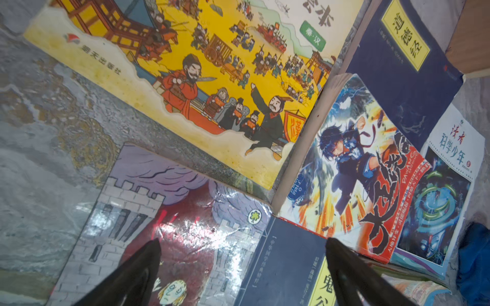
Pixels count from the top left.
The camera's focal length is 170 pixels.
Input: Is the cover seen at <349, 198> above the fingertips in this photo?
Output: Yes
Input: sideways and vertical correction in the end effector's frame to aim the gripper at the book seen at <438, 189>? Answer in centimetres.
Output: Right: 32.9 cm, then down: 9.8 cm
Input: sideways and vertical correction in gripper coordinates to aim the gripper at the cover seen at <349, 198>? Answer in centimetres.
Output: Right: 12.2 cm, then down: 4.6 cm
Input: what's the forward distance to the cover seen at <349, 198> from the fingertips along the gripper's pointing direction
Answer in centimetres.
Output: About 8.9 cm
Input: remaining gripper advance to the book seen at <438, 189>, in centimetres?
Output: About 16.8 cm
